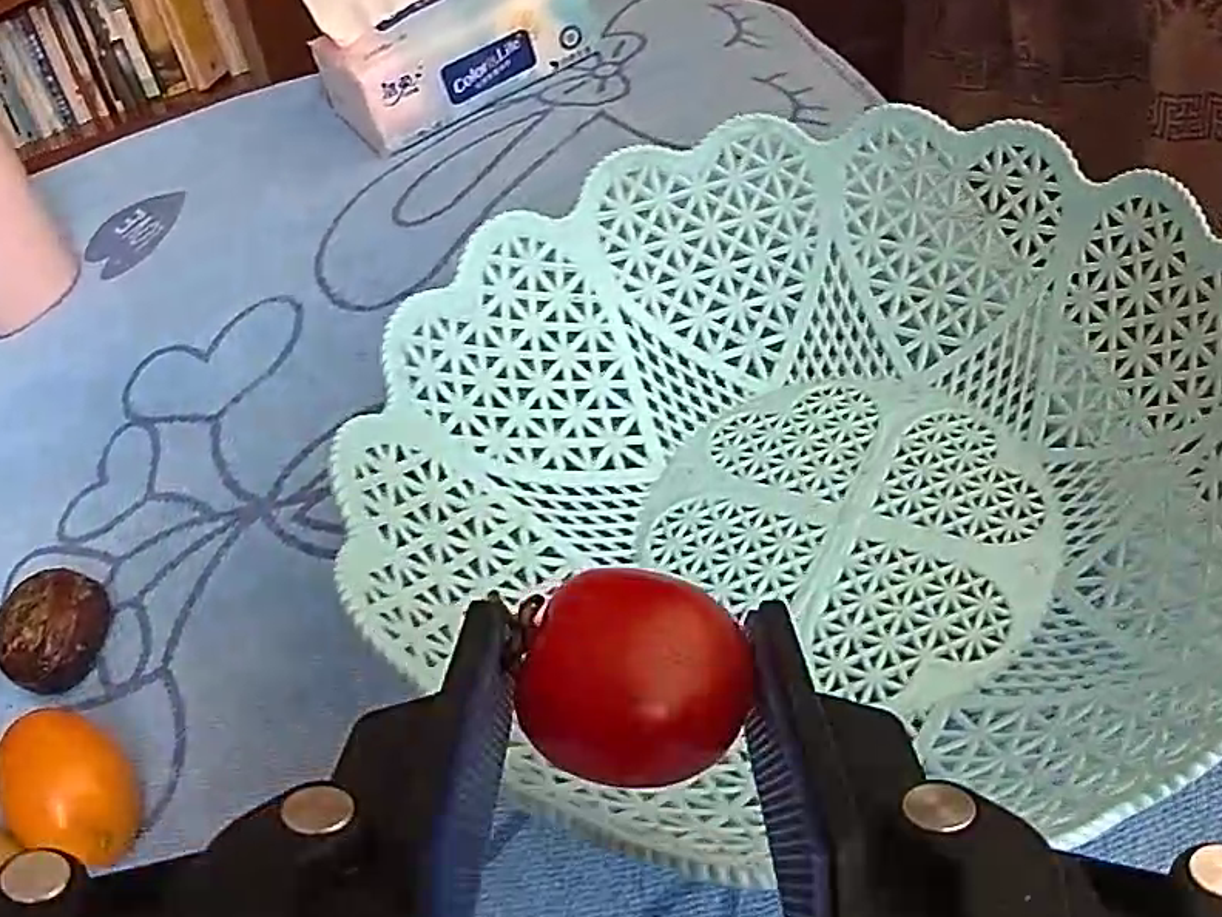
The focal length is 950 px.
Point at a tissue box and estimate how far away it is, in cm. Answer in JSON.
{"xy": [479, 40], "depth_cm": 42.2}
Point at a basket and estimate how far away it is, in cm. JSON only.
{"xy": [934, 389], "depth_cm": 24.9}
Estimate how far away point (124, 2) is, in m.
1.123
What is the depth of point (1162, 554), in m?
0.182
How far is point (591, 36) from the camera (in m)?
0.450
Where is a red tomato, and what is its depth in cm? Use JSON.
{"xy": [633, 681], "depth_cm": 10.2}
